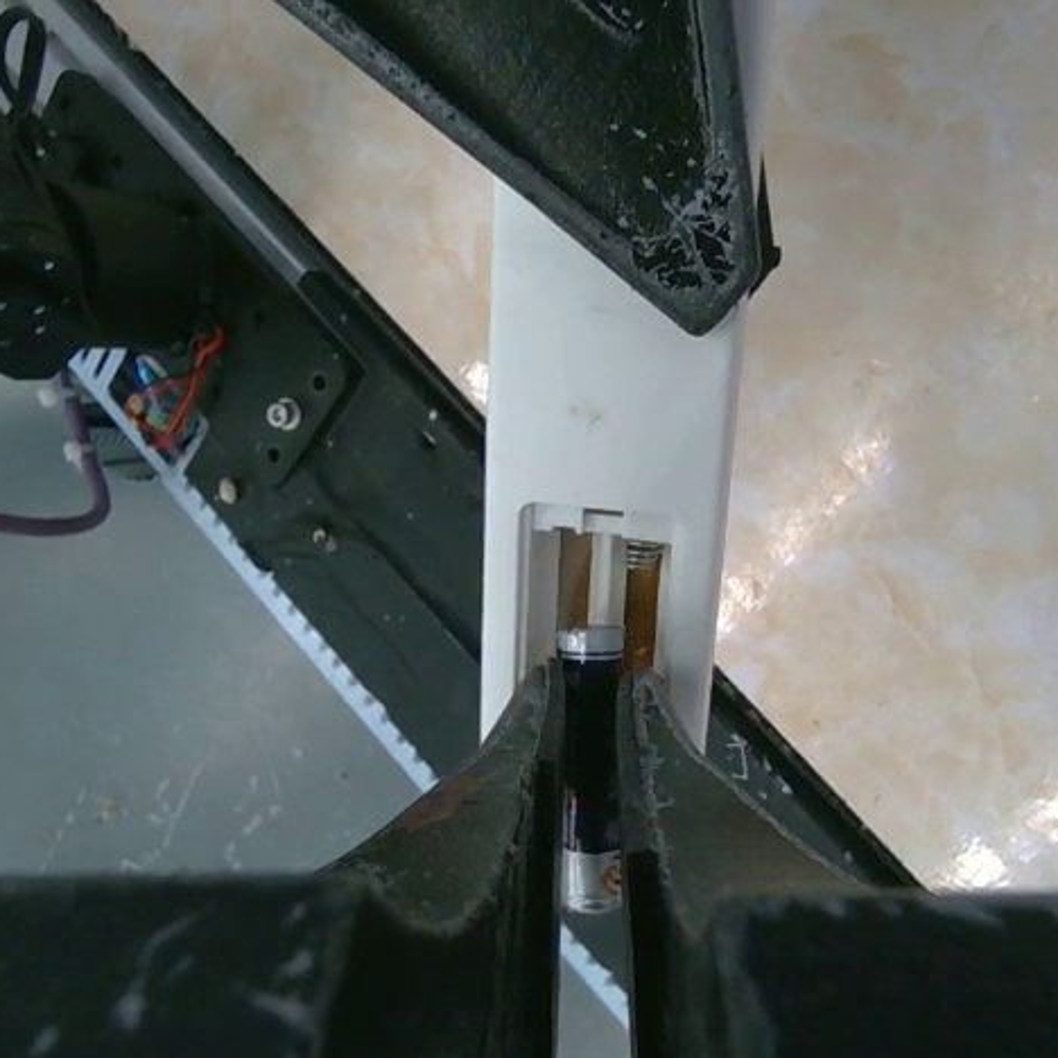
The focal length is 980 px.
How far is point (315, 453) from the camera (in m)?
0.41
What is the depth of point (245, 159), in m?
0.40
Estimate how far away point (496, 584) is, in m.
0.15
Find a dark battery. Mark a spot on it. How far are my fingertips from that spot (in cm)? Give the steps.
Where the fingertips would meet: at (596, 682), depth ≈ 14.9 cm
Dark battery: at (591, 643), depth ≈ 14.4 cm
Ahead = object depth - fingertip depth = 14.4 - 14.9 = -0.5 cm
Right of the fingertips ≈ -0.1 cm
Down from the fingertips ≈ -0.6 cm
Total distance = sqrt(ahead^2 + right^2 + down^2) = sqrt((-0.5)^2 + (-0.1)^2 + (-0.6)^2) = 0.8 cm
